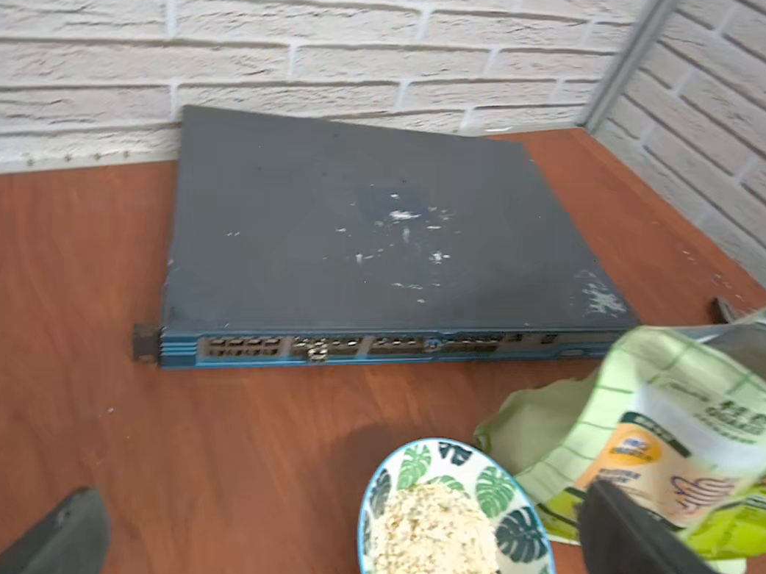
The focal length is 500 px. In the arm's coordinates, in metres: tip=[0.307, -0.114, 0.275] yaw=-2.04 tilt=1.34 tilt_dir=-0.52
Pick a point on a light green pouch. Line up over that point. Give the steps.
Light green pouch: pixel (721, 444)
Going straight down, the gripper lands: below the picture
Gap right in the picture ~ 0.213 m
Gap up in the picture ~ 0.081 m
Picture right, in the arm's axes = (cos(yaw), sin(yaw)) = (cos(-2.04), sin(-2.04)) = (-0.452, -0.892)
Picture up, in the arm's axes = (-sin(yaw), cos(yaw)) = (0.892, -0.452)
Move = gap right * picture right + gap up * picture up = 0.213 * (-0.452, -0.892) + 0.081 * (0.892, -0.452) = (-0.024, -0.227) m
New position = tip + move = (0.307, -0.114) + (-0.024, -0.227) = (0.283, -0.341) m
Length of the move = sqrt((-0.024)**2 + (-0.227)**2) = 0.228 m
Lined up before moving (within 0.02 m)? 0.228 >= 0.02, so no
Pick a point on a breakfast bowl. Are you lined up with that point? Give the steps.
Breakfast bowl: pixel (510, 503)
Going straight down, the gripper lands: below the picture
Gap right in the picture ~ 0.151 m
Gap up in the picture ~ 0.093 m
Picture right, in the arm's axes = (cos(yaw), sin(yaw)) = (cos(-2.04), sin(-2.04)) = (-0.452, -0.892)
Picture up, in the arm's axes = (-sin(yaw), cos(yaw)) = (0.892, -0.452)
Move = gap right * picture right + gap up * picture up = 0.151 * (-0.452, -0.892) + 0.093 * (0.892, -0.452) = (0.015, -0.177) m
New position = tip + move = (0.307, -0.114) + (0.015, -0.177) = (0.322, -0.291) m
Length of the move = sqrt(0.015**2 + (-0.177)**2) = 0.178 m
Lined up (within 0.02 m)? 0.178 >= 0.02, so no
